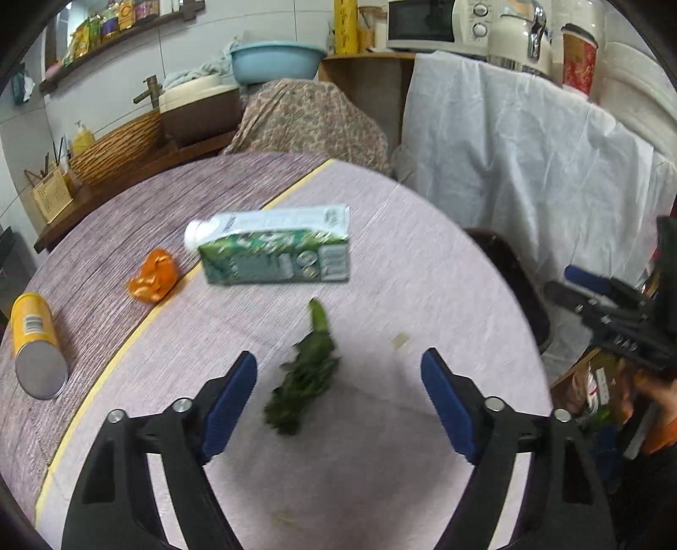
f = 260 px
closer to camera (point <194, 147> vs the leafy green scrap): leafy green scrap
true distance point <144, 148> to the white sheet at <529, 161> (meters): 0.983
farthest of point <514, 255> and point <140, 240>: point <514, 255>
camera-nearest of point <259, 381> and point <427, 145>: point <259, 381>
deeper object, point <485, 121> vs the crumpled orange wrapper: point <485, 121>
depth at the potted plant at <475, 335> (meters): not in this picture
